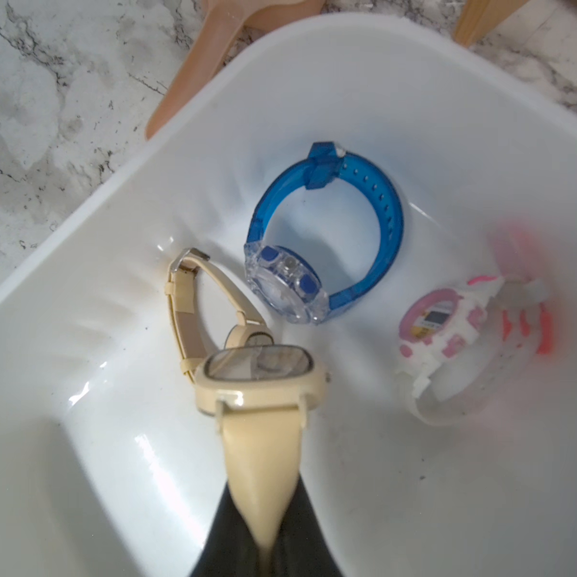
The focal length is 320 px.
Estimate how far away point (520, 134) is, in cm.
10.2
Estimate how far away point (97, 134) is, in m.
0.20
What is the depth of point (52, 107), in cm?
20.8
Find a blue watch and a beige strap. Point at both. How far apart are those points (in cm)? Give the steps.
Blue watch: at (282, 277), depth ≈ 12.1 cm
Beige strap: at (266, 437), depth ≈ 6.3 cm
Gap across the image ≈ 3.2 cm
Depth gap = 12.1 − 6.3 = 5.8 cm
Distance = √(gap across the image² + depth gap²) = √(3.2² + 5.8²) = 6.6 cm
